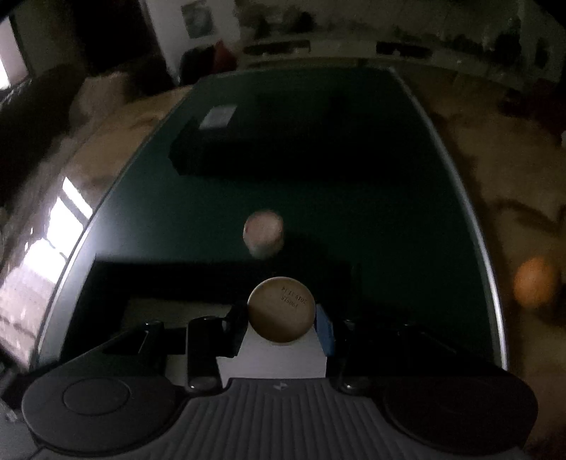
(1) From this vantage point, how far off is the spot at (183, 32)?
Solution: The spot at (183, 32) has a depth from the camera of 153.4cm.
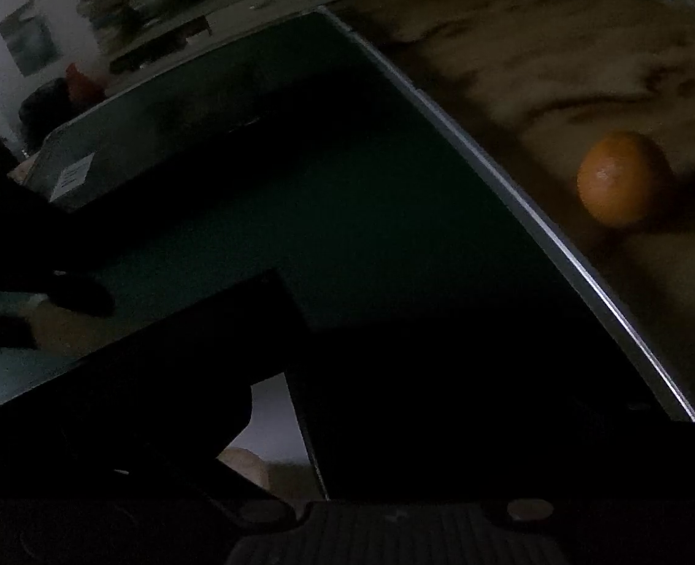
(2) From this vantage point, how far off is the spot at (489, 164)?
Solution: The spot at (489, 164) has a depth from the camera of 31.1cm.
